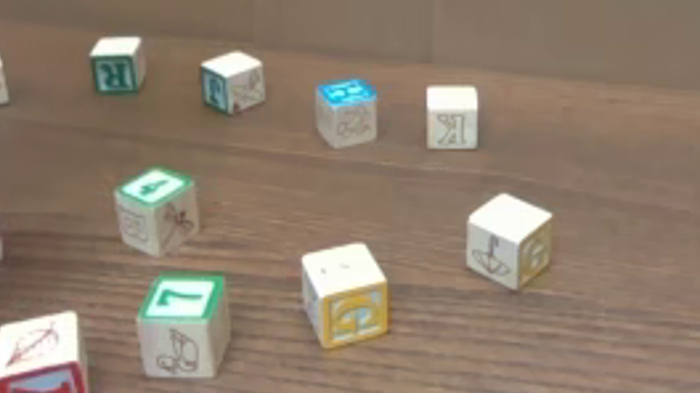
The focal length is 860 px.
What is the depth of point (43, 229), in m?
0.45
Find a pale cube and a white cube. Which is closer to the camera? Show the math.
Pale cube: pixel (184, 309), depth: about 34.6 cm
White cube: pixel (507, 245), depth: about 39.6 cm
Depths: 34.6 < 39.6
Closer to the camera: pale cube
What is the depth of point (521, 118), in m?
0.57
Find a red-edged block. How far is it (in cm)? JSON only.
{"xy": [43, 391], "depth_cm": 32.1}
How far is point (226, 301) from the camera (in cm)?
36.2
